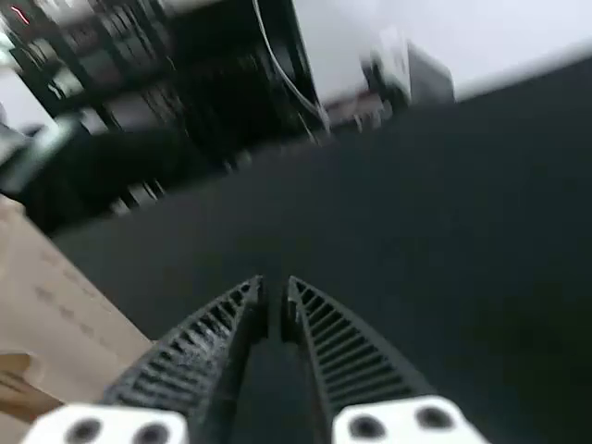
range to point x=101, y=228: 0.398 meters
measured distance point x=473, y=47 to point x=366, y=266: 1.012 meters
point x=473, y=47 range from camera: 1.084 meters
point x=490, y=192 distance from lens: 0.297 meters
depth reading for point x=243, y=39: 1.258 meters
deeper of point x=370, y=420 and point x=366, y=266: point x=366, y=266
